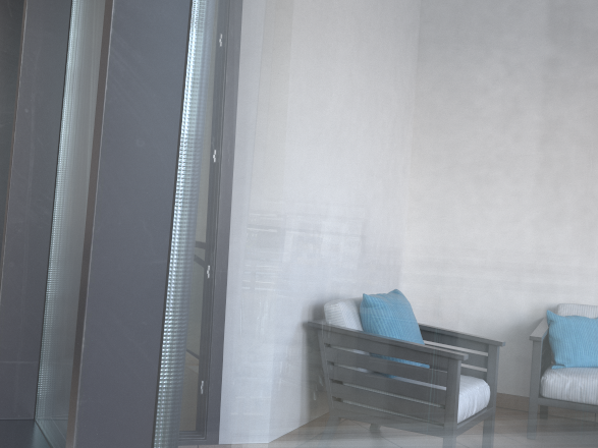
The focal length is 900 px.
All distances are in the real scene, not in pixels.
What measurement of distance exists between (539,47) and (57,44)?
2.13 meters

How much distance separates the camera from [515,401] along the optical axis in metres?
0.61

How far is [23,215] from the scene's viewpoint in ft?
8.25

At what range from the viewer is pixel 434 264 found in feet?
2.36

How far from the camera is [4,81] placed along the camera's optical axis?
366 cm

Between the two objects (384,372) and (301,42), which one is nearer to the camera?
(384,372)

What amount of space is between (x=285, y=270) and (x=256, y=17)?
35 centimetres

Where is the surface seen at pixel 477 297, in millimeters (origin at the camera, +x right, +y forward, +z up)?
(131, 661, -54)

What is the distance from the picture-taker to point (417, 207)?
0.75 metres

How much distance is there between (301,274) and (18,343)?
1.77m

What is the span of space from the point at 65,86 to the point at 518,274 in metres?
2.12

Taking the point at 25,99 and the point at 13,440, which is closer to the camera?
the point at 13,440

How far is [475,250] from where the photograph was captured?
2.20ft

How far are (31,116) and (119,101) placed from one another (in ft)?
4.06

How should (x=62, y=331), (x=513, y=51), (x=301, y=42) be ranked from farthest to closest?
(x=62, y=331) → (x=301, y=42) → (x=513, y=51)

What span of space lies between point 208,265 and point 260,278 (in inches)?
7.8

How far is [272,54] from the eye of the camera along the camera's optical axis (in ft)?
3.56

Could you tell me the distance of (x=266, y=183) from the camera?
3.50 feet

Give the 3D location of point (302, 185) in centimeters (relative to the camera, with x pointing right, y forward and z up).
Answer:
(0, 97, 4)

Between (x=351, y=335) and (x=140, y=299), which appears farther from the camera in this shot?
(x=140, y=299)

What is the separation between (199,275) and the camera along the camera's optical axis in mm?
1274

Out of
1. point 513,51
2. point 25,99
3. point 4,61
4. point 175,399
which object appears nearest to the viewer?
point 513,51

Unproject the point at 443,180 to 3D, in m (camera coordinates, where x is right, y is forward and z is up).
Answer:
(0.11, 0.72, 0.03)
